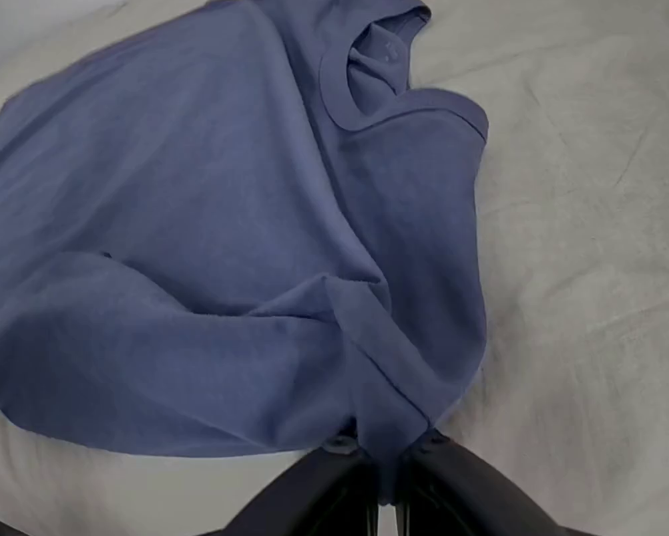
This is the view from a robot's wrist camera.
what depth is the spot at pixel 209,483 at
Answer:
130 mm
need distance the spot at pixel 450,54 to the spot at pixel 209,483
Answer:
295 mm
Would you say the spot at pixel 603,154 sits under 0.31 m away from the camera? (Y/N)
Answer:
Y
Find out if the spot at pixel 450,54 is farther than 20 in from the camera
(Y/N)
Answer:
N
